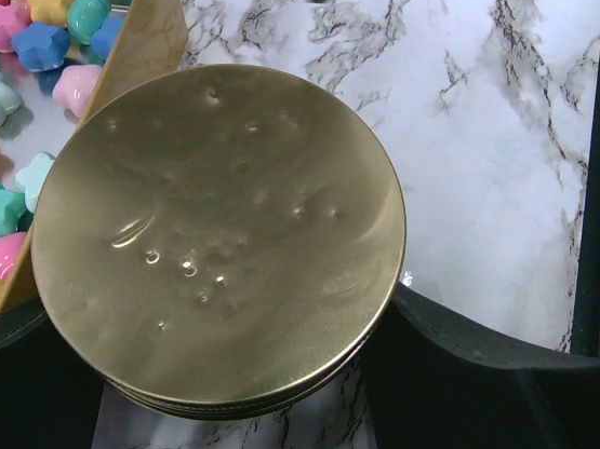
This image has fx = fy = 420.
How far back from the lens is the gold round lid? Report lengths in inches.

3.5 inches

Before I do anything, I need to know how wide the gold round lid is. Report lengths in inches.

3.1 inches

